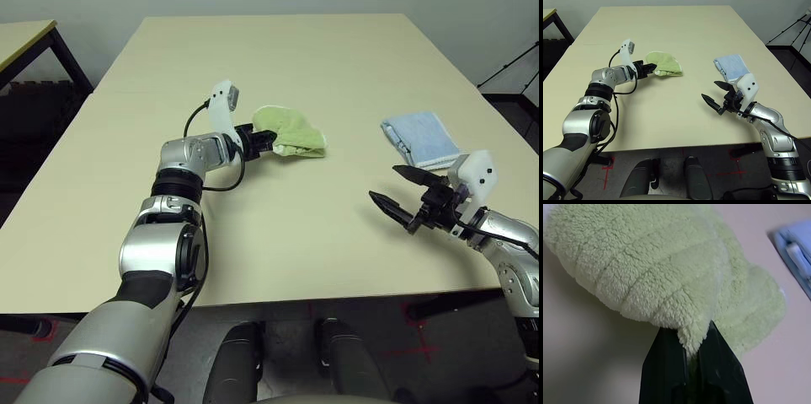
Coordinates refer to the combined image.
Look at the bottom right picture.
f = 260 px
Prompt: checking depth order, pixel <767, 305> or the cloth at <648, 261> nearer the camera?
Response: The cloth at <648, 261>.

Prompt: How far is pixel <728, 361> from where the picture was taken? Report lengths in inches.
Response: Around 3.4 inches.

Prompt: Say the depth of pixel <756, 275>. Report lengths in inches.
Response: Somewhere near 5.6 inches.

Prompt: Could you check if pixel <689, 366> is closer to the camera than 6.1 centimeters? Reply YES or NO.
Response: NO

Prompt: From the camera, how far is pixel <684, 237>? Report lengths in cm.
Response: It's about 10.9 centimeters away.

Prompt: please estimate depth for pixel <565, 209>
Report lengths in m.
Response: Roughly 0.100 meters.

